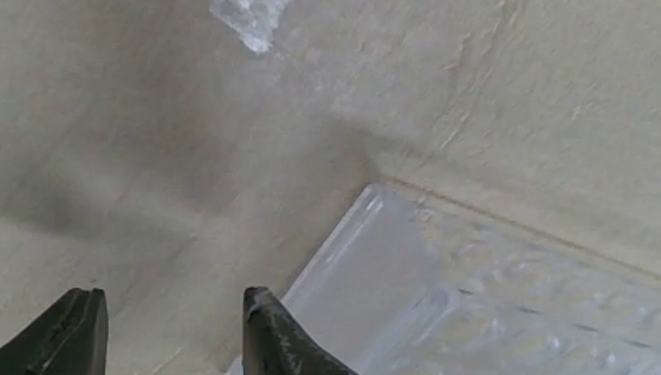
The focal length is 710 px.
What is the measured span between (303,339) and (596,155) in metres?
0.101

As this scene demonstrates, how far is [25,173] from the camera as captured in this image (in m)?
0.141

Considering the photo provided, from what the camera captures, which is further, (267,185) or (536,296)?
(536,296)

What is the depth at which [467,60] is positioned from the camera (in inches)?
6.04

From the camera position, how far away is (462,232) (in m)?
0.186

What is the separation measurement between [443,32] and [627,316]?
122 millimetres

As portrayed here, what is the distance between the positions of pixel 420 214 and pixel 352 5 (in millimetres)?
60

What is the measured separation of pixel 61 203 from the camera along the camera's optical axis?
148mm

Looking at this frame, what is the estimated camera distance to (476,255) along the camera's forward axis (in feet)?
0.631

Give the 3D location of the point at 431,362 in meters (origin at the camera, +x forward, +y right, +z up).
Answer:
(0.217, 0.029, -0.052)

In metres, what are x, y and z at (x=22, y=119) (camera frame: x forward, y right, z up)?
(0.133, -0.062, 0.014)

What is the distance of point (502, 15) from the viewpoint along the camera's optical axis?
0.490 ft

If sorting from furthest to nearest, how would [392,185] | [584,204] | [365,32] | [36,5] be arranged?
[584,204] → [392,185] → [365,32] → [36,5]

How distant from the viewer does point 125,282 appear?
16.7 centimetres

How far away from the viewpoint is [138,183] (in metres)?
0.150

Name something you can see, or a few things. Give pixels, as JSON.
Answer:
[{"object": "clear plastic tray", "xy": [522, 333]}]

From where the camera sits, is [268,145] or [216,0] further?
[268,145]

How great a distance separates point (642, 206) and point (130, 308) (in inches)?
5.25
